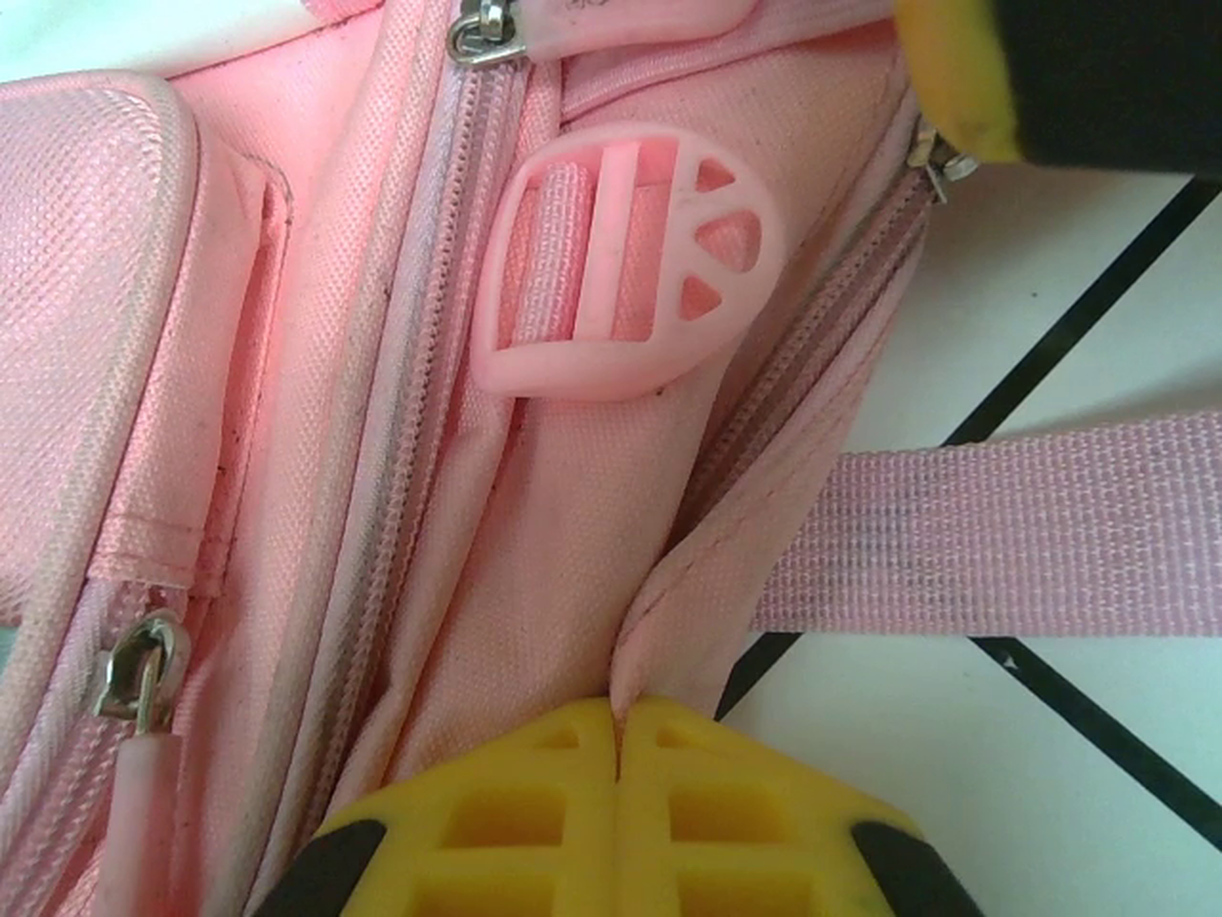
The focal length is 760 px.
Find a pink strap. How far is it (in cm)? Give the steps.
Position in the image: (1083, 533)
Edge pixels: (988, 444), (988, 633)
Apparent size = 633 - 444 = 189 px
Real size ~ 2.5 cm
Distance from the camera = focal length * real size / apparent size = 760 * 2.5 / 189 = 10.1 cm
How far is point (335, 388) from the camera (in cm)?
9.2
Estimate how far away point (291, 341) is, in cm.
9.8
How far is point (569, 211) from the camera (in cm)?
8.7
